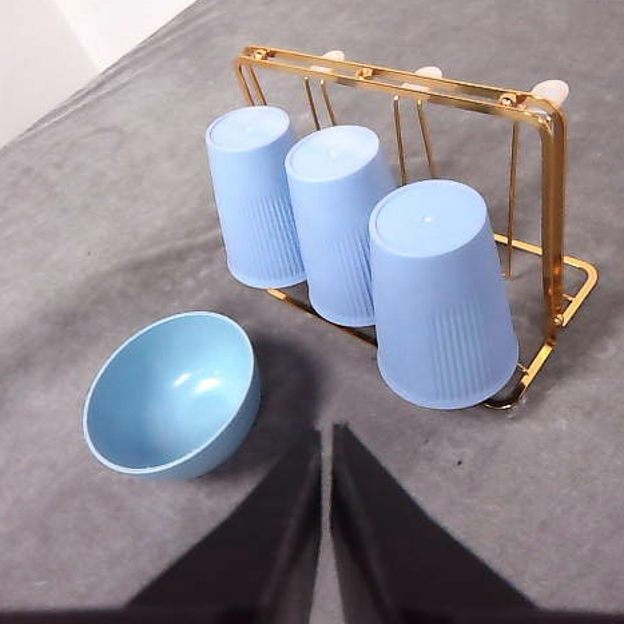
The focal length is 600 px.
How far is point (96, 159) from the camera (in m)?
0.736
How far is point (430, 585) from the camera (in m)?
0.070
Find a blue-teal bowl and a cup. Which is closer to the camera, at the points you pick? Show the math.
Blue-teal bowl: pixel (171, 406), depth: about 43.6 cm
Cup: pixel (448, 340), depth: about 29.9 cm
Compare the depths: 29.9 < 43.6
Closer: cup
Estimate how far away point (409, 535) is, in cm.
8.0
